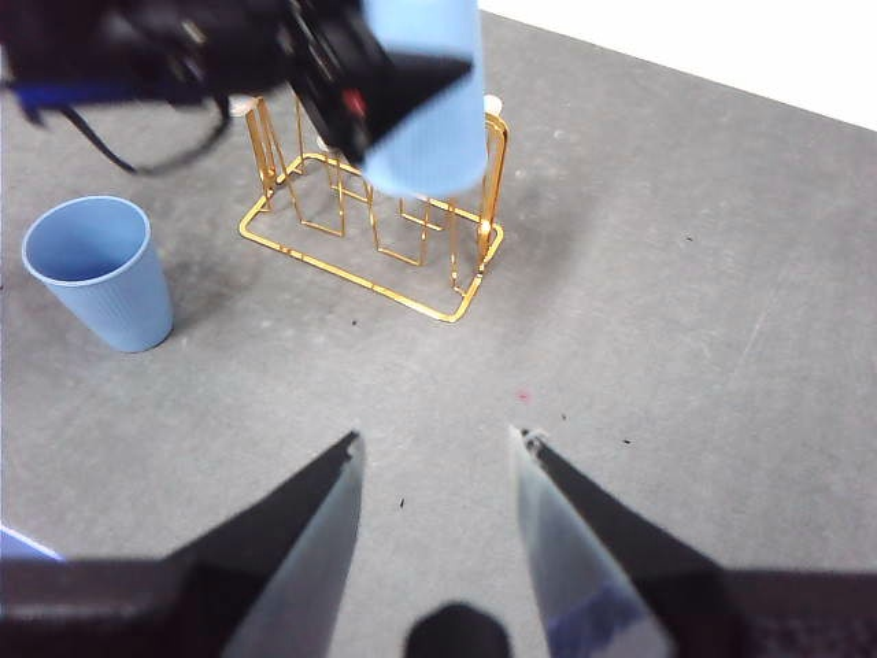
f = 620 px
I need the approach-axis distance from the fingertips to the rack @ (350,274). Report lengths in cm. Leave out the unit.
42.5
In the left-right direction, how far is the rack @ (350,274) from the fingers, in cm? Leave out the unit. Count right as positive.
-8.9
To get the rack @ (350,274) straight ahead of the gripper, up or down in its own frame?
down
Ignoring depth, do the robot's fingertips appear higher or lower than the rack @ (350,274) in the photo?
lower
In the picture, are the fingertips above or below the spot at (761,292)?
below
